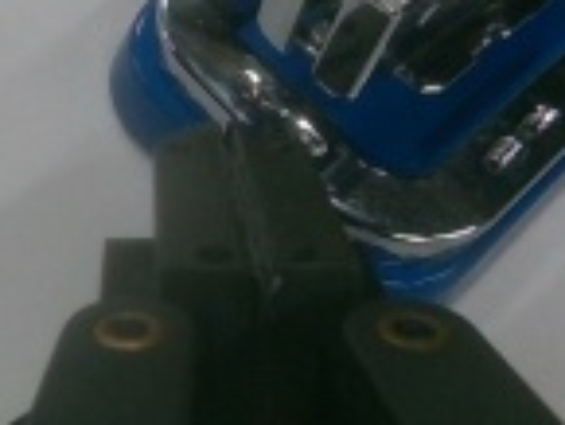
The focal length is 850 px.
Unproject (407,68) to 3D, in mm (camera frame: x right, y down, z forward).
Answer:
(14, -17, 99)

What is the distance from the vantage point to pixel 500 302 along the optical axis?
0.121 metres

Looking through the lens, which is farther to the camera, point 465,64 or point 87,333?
point 465,64

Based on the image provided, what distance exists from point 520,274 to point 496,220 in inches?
0.64

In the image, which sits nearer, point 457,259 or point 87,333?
point 87,333

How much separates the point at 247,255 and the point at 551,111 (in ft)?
0.191

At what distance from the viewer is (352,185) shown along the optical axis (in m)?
0.104

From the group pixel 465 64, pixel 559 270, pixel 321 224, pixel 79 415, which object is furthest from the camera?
pixel 559 270

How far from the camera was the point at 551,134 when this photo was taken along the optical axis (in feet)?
0.377

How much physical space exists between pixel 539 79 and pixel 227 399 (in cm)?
6.7

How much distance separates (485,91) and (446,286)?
27mm

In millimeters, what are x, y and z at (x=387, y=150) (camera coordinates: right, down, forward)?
(12, -8, 107)

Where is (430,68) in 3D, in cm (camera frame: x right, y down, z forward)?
(1.7, -1.7, 10.0)

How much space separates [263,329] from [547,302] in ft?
0.202

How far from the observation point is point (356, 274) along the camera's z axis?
0.073 metres

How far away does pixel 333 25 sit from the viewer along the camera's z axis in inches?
3.60

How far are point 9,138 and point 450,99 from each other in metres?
0.059

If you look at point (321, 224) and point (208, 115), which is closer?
point (321, 224)

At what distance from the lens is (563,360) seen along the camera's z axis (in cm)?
11.9

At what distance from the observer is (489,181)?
10.9cm

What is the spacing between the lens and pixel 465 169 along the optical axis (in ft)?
0.356

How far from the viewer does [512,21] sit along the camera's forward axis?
0.355ft

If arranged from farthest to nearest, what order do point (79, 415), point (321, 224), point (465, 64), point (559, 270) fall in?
1. point (559, 270)
2. point (465, 64)
3. point (321, 224)
4. point (79, 415)
